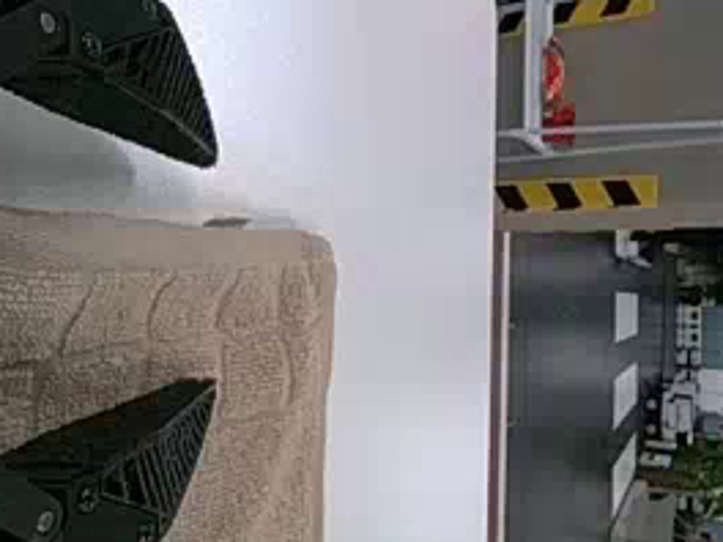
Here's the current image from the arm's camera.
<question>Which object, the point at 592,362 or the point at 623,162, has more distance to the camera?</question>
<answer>the point at 592,362</answer>
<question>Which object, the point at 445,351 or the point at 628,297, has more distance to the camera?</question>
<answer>the point at 628,297</answer>
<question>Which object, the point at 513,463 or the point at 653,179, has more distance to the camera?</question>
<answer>the point at 513,463</answer>
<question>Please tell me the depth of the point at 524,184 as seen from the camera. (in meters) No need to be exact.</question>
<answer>2.0 m</answer>
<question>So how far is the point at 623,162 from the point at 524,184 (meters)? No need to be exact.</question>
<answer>0.3 m</answer>
